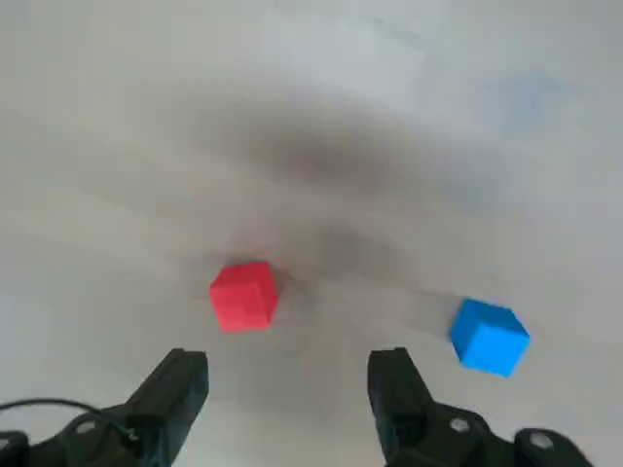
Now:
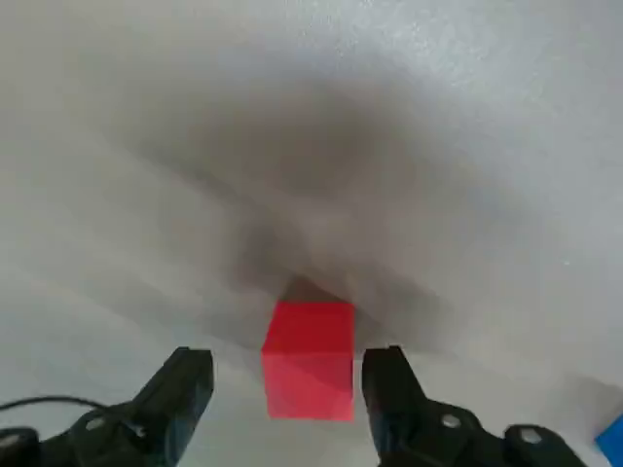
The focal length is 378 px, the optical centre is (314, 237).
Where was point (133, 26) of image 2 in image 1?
[115, 125]
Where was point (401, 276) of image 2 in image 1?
[287, 238]
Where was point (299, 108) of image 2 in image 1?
[206, 152]
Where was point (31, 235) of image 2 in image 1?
[76, 247]
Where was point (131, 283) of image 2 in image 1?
[136, 268]
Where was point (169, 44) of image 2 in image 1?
[134, 131]
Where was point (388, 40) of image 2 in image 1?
[242, 111]
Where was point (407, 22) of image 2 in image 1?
[248, 101]
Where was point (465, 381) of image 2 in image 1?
[348, 302]
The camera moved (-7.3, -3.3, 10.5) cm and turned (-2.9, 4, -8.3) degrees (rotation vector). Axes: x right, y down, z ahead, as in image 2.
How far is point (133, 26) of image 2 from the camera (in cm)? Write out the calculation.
Match in image 1: (115, 125)
Lens distortion: small
Corrected for the turn = (115, 125) rotated by (2.9, -4, 8.3) degrees = (97, 68)
Parallax in y = 68 − 26 = 42 px
Pixels from centre = 68 − 237 = -169 px
Depth = (focal length × move down − pixels from centre × move ahead) ÷ parallax = (378 × (-3.3) − (-169) × 10.5) ÷ 42 = (-1247.4 − (-1774.5)) ÷ 42 = 527.1 ÷ 42 = 12.6 cm
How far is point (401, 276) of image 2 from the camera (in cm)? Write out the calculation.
Match in image 1: (287, 238)
Lens distortion: small
Corrected for the turn = (287, 238) rotated by (2.9, -4, 8.3) degrees = (262, 213)
Parallax in x = 262 − 401 = -139 px
Pixels from centre = 262 − 314 = -52 px
Depth = (focal length × move right − pixels from centre × move ahead) ÷ parallax = (378 × (-7.3) − (-52) × 10.5) ÷ (-139) = (-2759.4 − (-546)) ÷ (-139) = -2213.4 ÷ (-139) = 15.9 cm
